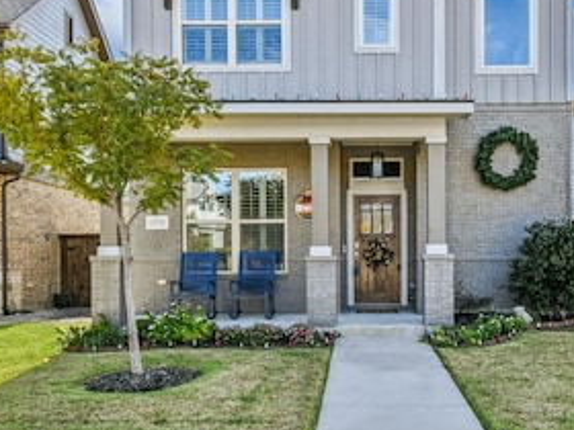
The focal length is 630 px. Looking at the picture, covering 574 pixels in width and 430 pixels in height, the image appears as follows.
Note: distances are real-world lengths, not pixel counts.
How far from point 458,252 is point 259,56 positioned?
488 cm

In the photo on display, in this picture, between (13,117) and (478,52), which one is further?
(478,52)

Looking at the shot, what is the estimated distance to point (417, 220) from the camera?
11.2 m

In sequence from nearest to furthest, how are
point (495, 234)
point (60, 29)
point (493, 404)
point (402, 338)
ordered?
point (493, 404)
point (402, 338)
point (495, 234)
point (60, 29)

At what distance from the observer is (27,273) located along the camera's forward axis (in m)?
15.0

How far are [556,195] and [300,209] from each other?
4601mm

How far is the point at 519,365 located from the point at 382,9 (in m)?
6.34

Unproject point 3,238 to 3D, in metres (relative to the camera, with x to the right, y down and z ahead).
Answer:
(-6.02, 0.51, 14.45)

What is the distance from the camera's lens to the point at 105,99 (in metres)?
6.45

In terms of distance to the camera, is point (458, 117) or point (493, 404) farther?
point (458, 117)

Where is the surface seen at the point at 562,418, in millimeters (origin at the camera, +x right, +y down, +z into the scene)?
(2367, 1747, 5132)

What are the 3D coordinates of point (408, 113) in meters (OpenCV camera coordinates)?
(1.95, -1.59, 9.73)

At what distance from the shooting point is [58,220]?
16648 mm

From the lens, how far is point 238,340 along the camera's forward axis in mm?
9158

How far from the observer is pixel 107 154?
6.72 m

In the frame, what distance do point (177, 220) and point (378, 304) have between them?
154 inches

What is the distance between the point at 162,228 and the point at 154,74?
4.96m

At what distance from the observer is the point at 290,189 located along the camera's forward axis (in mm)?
11230

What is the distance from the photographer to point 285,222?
11.2 meters

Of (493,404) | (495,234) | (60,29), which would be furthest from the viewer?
(60,29)

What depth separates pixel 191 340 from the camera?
915 cm

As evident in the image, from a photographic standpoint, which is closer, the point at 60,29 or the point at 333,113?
the point at 333,113

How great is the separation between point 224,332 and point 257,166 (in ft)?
10.8
